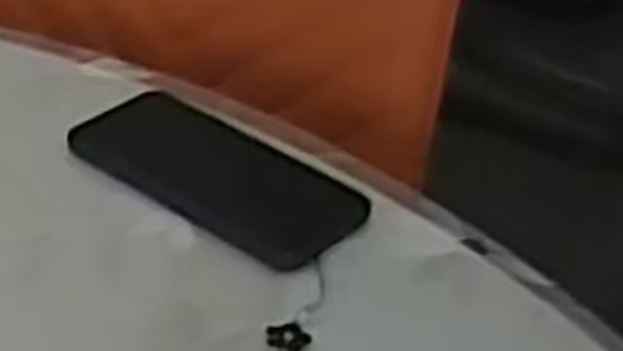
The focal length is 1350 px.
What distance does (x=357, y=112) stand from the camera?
82.1 centimetres

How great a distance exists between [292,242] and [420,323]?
7.3cm

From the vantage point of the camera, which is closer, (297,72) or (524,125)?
(297,72)

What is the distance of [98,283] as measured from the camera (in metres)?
0.628

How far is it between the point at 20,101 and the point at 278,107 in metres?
0.181

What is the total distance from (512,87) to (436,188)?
141 millimetres

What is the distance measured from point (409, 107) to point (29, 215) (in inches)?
9.75

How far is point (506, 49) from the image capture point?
1479mm

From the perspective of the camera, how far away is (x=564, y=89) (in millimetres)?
1382

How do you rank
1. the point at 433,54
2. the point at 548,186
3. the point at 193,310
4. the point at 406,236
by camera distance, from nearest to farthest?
1. the point at 193,310
2. the point at 406,236
3. the point at 433,54
4. the point at 548,186

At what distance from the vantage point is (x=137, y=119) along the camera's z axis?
2.387 ft

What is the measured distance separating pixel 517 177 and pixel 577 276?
15.0 cm

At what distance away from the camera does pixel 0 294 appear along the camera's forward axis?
615 millimetres

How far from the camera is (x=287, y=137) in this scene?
74.6 cm

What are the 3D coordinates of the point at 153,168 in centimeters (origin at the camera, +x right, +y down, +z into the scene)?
(-8.3, -0.4, 70.4)

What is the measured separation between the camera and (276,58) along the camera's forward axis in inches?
33.86

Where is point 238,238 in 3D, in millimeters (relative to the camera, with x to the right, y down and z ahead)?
(-36, 31, 667)

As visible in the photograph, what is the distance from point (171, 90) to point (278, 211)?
0.131 metres

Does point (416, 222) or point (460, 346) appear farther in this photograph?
point (416, 222)

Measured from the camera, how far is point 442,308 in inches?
25.60

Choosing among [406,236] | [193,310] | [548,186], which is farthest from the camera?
[548,186]

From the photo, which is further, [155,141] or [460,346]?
[155,141]

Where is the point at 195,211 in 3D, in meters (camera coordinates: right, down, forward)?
(-0.059, 0.018, 0.683)
